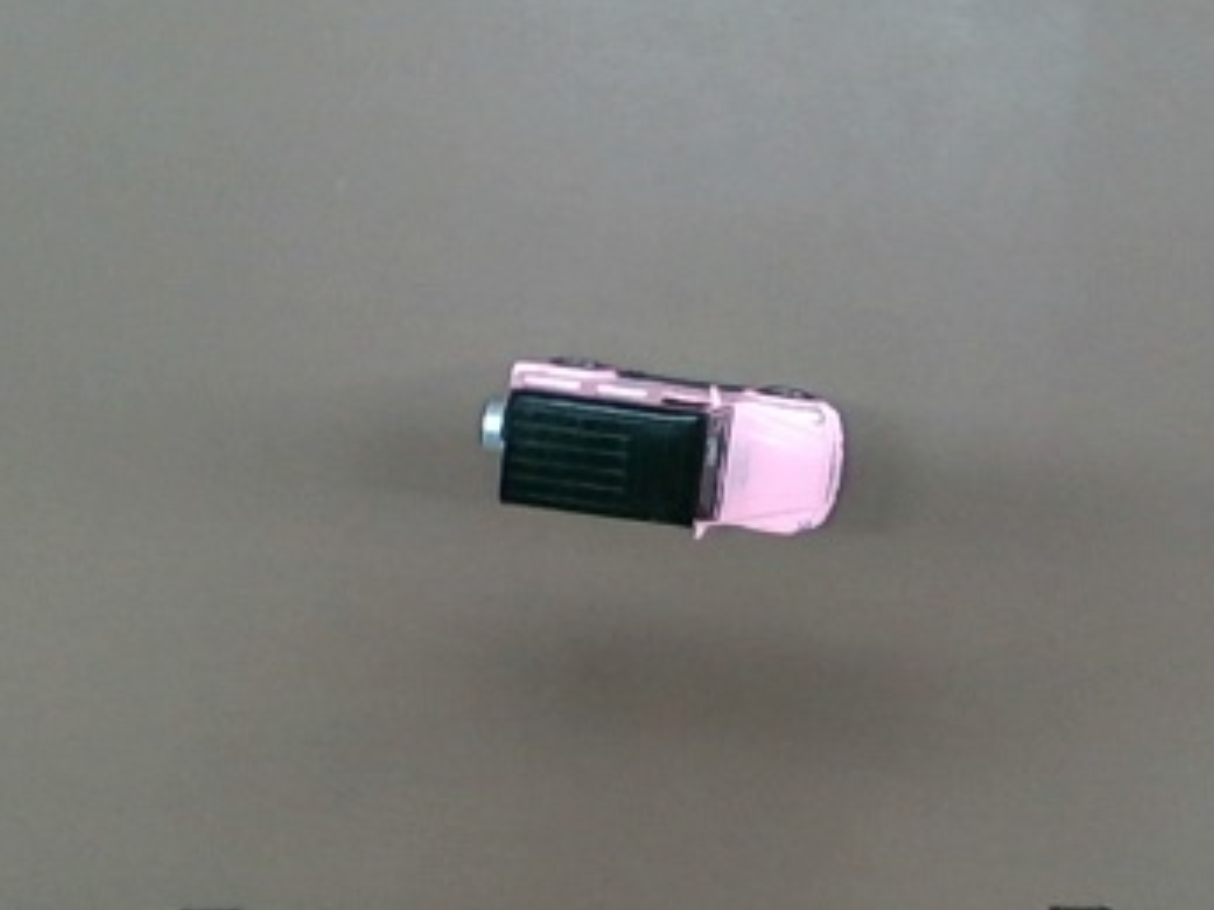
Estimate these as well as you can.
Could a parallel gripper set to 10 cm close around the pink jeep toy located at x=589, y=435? yep
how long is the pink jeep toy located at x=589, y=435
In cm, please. Around 12.8 cm, longest side.
